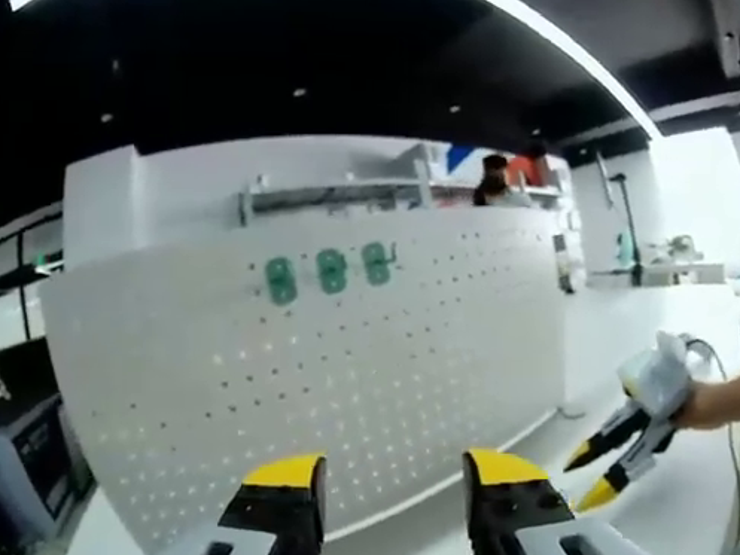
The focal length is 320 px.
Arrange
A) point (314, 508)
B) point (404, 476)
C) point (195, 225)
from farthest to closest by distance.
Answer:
1. point (195, 225)
2. point (404, 476)
3. point (314, 508)

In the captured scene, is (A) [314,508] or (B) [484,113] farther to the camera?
(B) [484,113]

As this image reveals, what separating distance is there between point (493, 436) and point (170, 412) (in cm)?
42.7

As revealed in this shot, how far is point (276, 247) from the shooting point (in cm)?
29.7

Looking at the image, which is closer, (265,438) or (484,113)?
(265,438)

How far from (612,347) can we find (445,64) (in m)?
2.616

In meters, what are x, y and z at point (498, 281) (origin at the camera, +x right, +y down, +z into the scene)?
(0.178, 0.004, 0.418)

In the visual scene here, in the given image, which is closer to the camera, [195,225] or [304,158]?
[195,225]

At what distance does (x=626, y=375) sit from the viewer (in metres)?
0.230

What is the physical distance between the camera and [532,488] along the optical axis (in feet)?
0.207

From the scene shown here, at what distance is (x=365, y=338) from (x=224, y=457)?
19.7 centimetres

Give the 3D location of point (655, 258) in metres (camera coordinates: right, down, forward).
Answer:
(2.934, -0.294, 2.278)

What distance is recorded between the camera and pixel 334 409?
30.9 centimetres

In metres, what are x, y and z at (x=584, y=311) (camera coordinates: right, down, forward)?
(0.926, 0.129, 1.140)

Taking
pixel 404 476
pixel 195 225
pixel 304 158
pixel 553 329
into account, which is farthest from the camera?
pixel 304 158

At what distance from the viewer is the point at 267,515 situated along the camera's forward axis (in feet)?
0.202

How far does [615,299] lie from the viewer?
3.982 feet

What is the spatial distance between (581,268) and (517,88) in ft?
9.346

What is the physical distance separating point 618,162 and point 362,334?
18.370 ft

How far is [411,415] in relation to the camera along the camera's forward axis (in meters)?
0.347

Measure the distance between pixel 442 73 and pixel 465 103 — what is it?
57.5cm

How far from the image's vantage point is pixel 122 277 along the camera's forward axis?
0.231 meters

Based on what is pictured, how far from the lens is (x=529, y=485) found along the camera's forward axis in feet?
0.214
